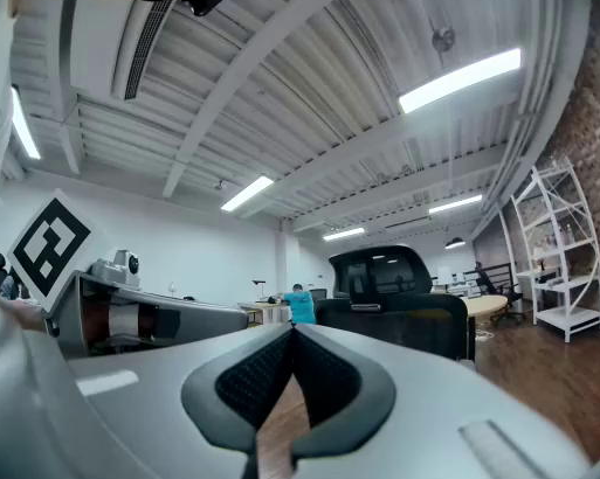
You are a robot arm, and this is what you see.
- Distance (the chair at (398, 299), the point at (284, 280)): 429.7 cm
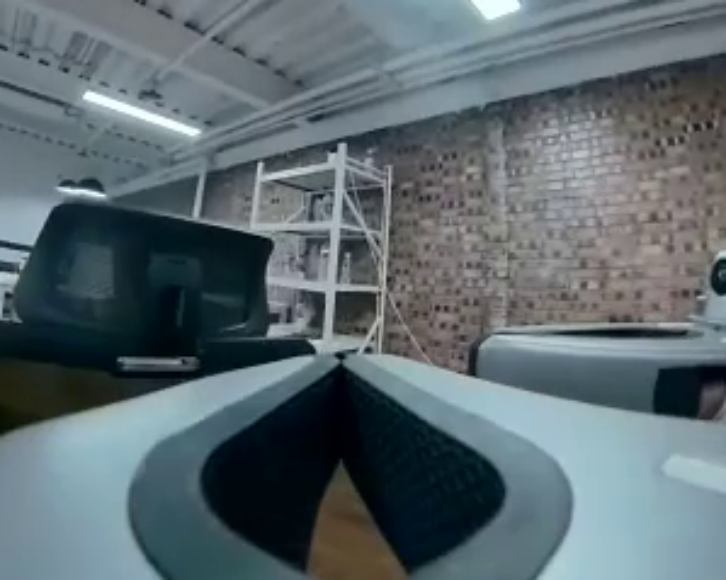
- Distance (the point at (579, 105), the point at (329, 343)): 232.8 cm
